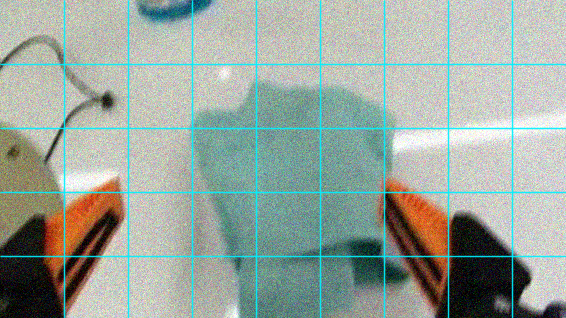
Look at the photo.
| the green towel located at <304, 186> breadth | 0.130 m |
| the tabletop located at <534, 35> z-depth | 0.370 m |
